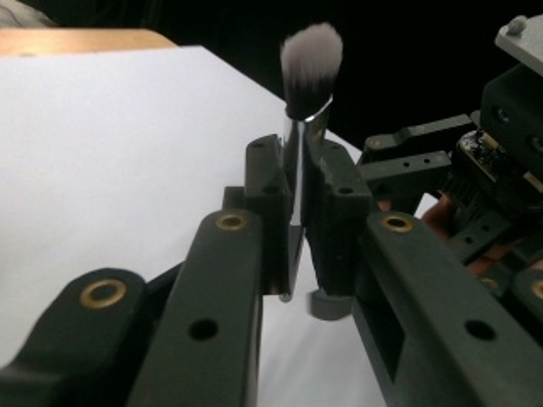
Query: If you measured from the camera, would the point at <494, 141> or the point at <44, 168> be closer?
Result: The point at <494, 141>.
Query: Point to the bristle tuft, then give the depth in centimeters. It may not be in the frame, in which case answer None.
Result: <313, 58>, 8.4 centimeters
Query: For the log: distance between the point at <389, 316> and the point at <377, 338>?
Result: Around 0.5 centimeters.
